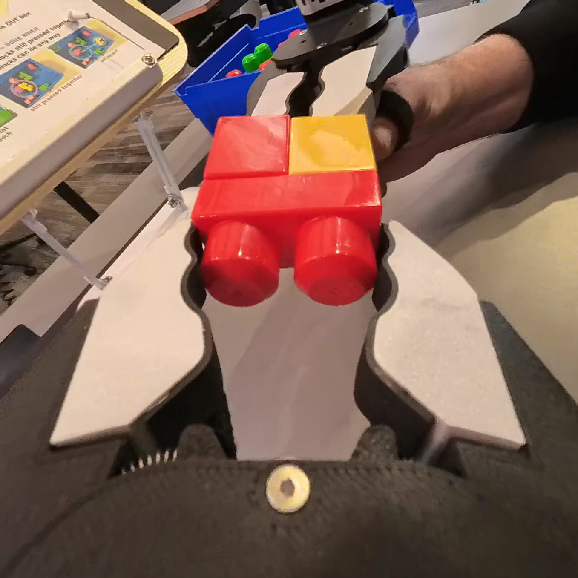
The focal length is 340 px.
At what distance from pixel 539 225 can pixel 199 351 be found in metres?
0.271

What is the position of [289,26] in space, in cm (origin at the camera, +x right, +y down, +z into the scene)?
(0.1, -43.6, 51.7)

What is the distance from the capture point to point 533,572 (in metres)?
0.046

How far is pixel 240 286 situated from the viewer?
11.2cm

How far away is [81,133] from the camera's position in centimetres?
26.5

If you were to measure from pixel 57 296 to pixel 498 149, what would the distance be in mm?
548

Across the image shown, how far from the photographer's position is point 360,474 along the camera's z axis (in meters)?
0.054

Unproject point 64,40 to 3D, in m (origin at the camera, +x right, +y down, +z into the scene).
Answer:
(-0.206, -0.230, 0.291)

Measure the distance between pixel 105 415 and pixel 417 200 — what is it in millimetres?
302

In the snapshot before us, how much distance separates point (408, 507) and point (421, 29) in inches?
26.13

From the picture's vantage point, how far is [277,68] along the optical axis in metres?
0.199

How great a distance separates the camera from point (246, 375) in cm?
27.7

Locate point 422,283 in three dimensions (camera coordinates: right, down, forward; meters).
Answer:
(0.037, -0.003, 0.094)

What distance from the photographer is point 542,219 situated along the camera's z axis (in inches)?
9.71

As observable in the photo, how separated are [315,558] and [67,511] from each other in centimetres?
3.4

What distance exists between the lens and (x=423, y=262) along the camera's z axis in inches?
3.97

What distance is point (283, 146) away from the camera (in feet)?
0.397

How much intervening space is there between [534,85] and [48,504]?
0.338 metres
